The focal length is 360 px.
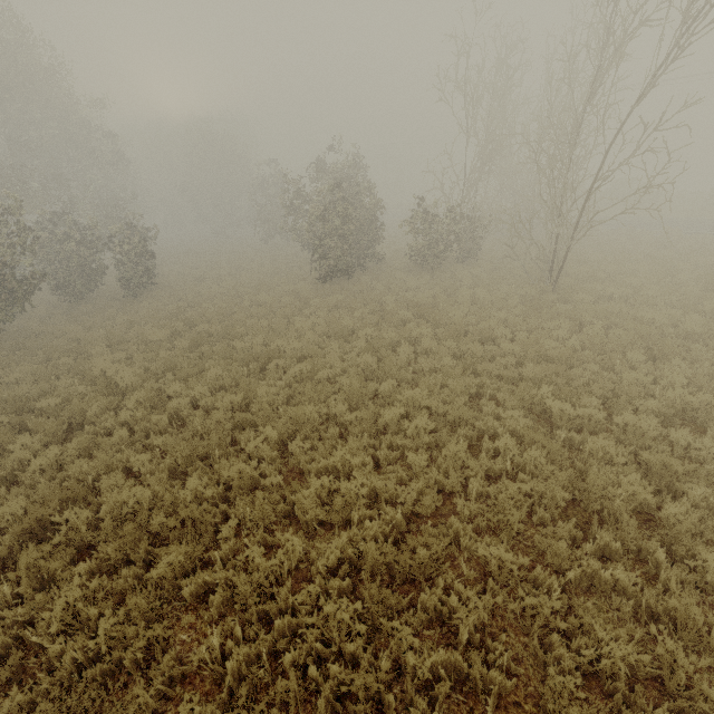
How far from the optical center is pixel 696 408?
24.2 feet

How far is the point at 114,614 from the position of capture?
442 centimetres

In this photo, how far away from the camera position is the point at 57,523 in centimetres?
625

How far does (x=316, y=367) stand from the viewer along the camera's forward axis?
395 inches

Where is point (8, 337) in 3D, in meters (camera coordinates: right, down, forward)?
(-15.41, -0.86, 15.78)

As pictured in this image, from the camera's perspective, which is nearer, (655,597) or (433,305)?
(655,597)

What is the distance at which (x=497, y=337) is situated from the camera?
11172mm

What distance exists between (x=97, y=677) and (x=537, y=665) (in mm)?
4853

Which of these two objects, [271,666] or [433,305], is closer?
[271,666]

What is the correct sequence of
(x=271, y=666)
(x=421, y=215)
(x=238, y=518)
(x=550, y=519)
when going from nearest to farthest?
(x=271, y=666)
(x=550, y=519)
(x=238, y=518)
(x=421, y=215)

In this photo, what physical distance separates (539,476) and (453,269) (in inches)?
594

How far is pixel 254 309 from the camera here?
611 inches

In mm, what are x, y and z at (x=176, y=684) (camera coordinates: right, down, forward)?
(-2023, 3676, 4008)

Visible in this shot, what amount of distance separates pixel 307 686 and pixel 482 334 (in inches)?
383

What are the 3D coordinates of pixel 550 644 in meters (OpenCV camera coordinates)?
(2.12, 3.14, 3.90)

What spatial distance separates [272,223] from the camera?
112ft

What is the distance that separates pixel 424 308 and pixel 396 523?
902 cm

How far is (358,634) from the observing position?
169 inches

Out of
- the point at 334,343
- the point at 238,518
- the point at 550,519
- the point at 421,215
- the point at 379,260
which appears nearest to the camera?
the point at 550,519

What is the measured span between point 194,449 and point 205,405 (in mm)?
2102

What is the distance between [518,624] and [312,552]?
8.84 ft

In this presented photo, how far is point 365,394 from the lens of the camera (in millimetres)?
8922

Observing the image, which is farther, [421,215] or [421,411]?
[421,215]
